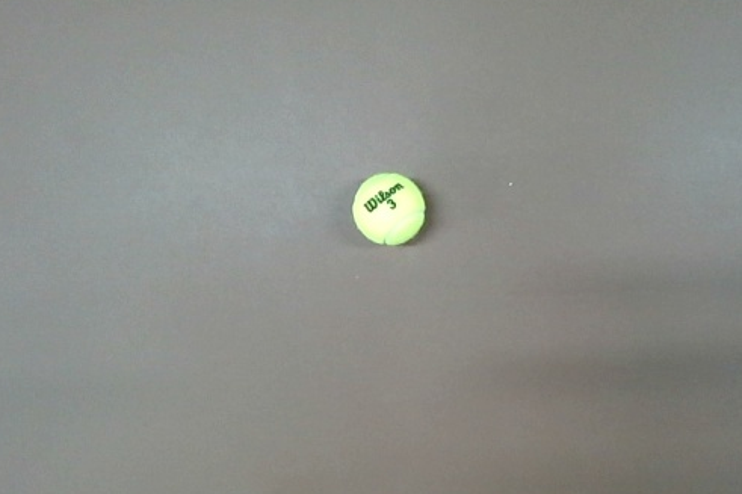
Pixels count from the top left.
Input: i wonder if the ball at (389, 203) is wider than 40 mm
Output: Yep.
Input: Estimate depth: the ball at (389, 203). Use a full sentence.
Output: The image puts the ball at (389, 203) at a depth of 535 mm.
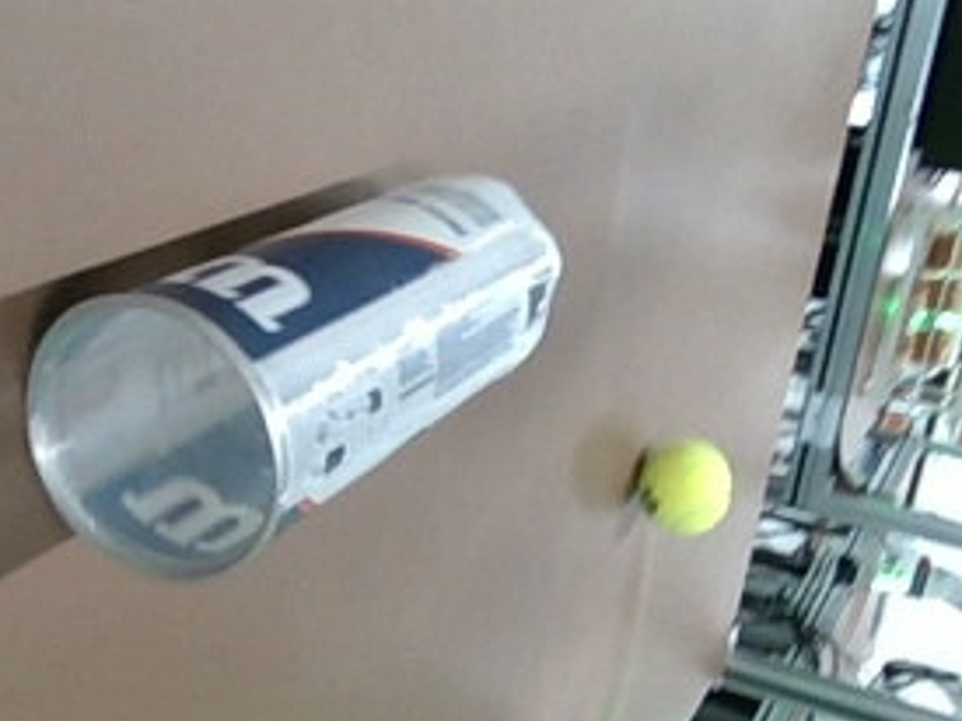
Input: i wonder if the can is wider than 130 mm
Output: Nope.
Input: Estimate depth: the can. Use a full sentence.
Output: The image puts the can at a depth of 329 mm.
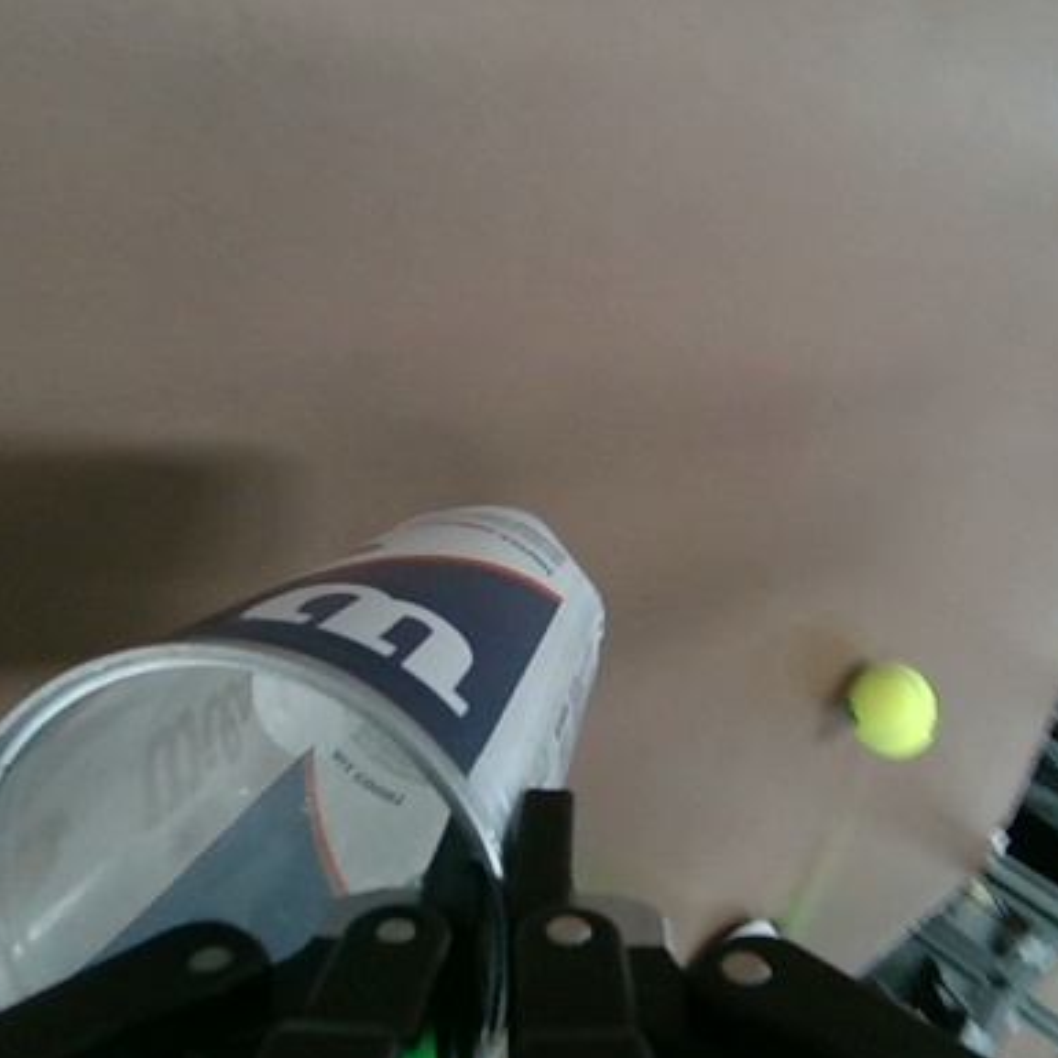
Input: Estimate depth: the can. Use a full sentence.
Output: The image puts the can at a depth of 206 mm.
